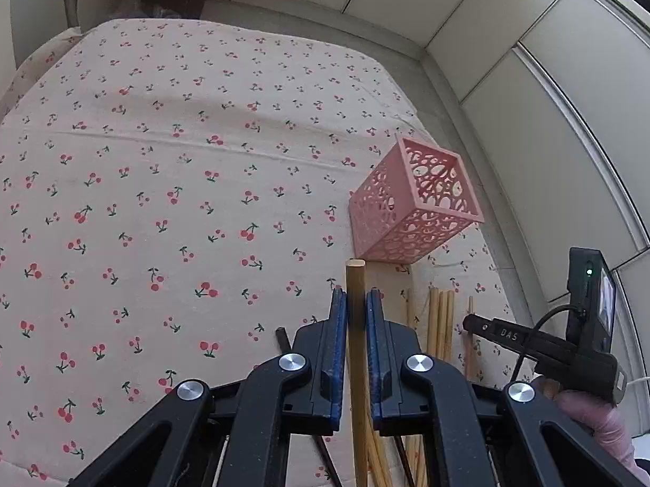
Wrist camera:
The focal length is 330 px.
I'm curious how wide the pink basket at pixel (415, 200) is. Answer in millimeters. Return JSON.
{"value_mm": 124}
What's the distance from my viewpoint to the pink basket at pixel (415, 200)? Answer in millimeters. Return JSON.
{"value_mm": 236}
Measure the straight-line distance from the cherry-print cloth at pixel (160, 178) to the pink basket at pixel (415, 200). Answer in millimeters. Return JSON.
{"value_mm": 220}
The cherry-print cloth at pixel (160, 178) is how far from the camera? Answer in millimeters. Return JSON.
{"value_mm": 251}
